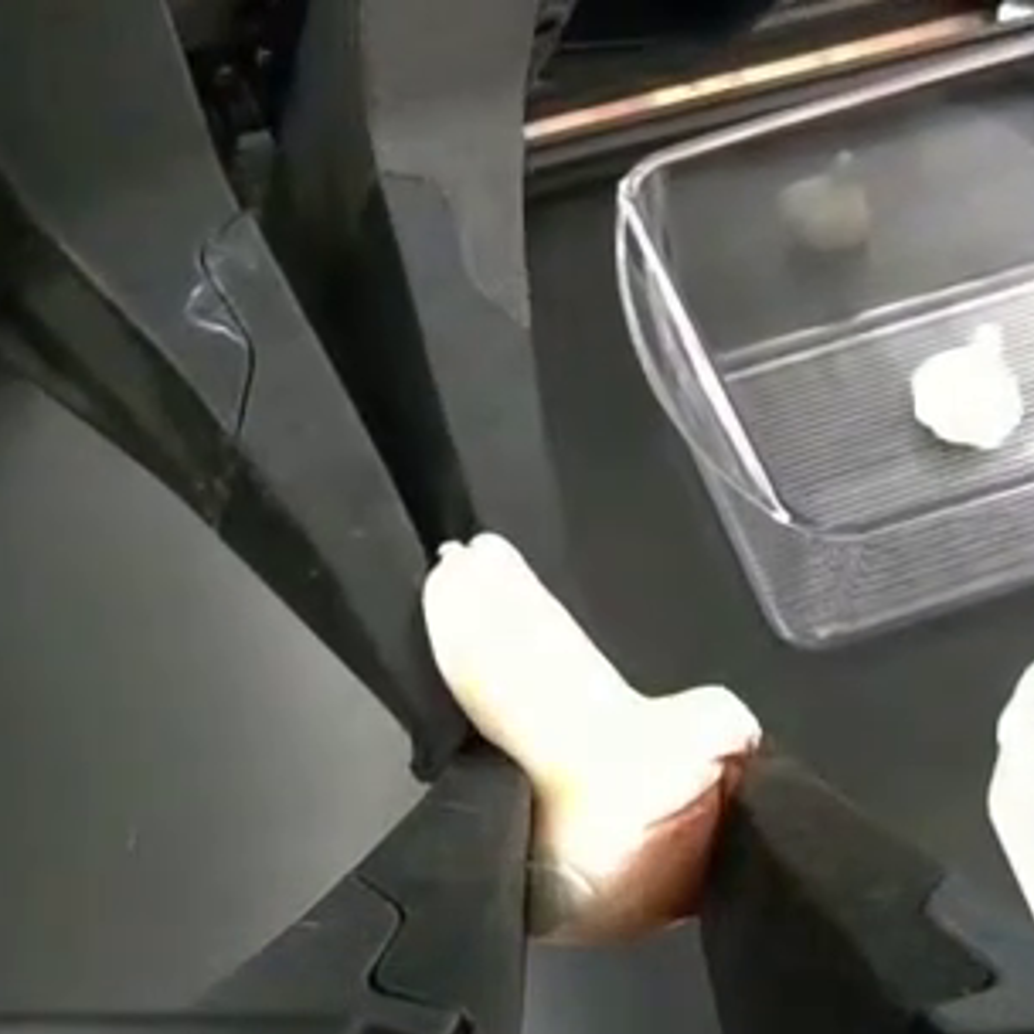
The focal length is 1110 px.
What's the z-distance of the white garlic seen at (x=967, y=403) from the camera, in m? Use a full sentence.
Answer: Measured from the camera, the white garlic seen at (x=967, y=403) is 0.414 m away.
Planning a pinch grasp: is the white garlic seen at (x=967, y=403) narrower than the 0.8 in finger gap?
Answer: No
